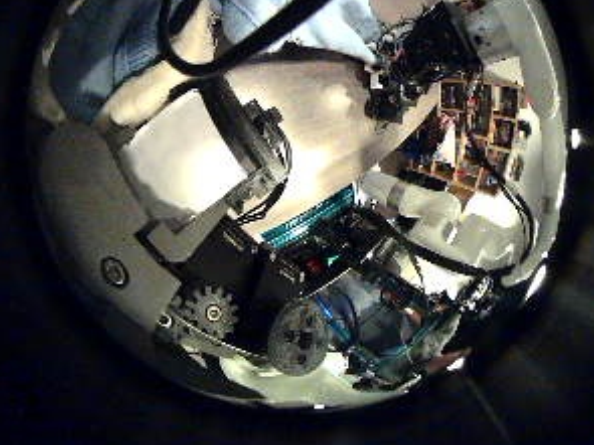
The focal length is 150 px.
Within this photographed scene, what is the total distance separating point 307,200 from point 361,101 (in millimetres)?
232

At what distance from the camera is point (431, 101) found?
0.351 metres

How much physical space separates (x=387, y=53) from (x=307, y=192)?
331 mm

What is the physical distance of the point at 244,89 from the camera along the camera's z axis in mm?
137

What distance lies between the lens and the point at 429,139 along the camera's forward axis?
1.098 m

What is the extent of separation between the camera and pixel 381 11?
0.072 metres

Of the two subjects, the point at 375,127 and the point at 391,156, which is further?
the point at 391,156

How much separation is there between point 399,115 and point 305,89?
0.672 feet

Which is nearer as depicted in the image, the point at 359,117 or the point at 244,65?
the point at 244,65

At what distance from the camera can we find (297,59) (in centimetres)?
12.8

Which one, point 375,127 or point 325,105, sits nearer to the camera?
point 325,105

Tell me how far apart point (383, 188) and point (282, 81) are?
1.317 ft

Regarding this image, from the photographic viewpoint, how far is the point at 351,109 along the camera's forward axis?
0.221 m

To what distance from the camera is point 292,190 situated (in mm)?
279

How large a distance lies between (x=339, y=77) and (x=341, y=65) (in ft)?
0.080

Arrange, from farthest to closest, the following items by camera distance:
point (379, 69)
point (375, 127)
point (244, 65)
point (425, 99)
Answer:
point (425, 99) > point (375, 127) > point (379, 69) > point (244, 65)

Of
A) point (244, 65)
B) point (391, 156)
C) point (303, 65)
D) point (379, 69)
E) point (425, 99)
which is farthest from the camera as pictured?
point (391, 156)

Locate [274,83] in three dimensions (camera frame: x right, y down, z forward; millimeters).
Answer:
(-34, -180, 145)

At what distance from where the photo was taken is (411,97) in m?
0.171

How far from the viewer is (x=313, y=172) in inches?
10.74

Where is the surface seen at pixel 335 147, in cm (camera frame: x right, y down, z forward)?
(7.4, -13.4, 26.1)

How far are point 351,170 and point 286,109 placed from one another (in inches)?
8.03

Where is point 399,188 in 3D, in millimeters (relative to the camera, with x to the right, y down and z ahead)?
(287, -67, 383)
